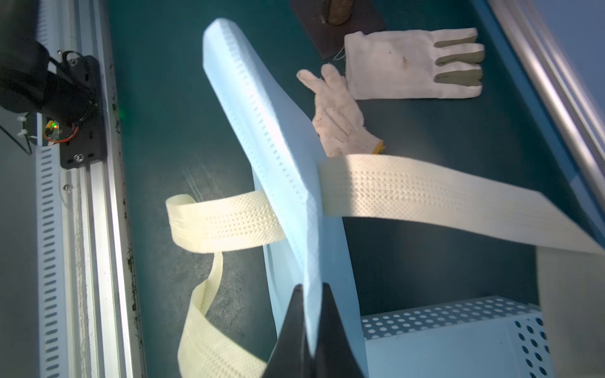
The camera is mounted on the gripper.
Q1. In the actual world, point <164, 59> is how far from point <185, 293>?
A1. 402 millimetres

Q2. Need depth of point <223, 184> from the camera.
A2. 361 millimetres

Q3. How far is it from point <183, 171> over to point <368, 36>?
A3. 411 millimetres

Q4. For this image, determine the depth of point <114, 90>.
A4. 397 millimetres

